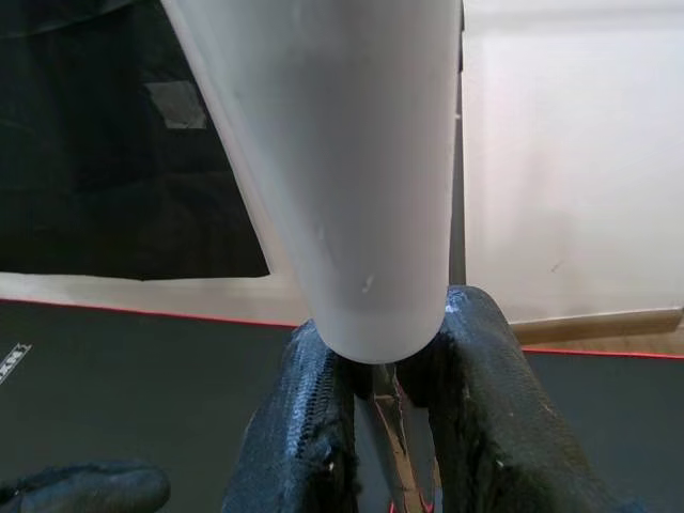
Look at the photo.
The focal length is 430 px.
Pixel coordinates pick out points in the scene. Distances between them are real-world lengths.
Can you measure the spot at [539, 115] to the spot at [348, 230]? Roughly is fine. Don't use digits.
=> Fifty-seven centimetres.
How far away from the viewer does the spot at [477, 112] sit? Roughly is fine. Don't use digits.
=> Fifty-five centimetres.
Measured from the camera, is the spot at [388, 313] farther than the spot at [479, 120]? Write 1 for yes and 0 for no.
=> 0
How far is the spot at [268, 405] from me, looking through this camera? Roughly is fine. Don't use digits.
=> Seven centimetres.
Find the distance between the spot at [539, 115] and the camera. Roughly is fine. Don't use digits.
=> Fifty-four centimetres.
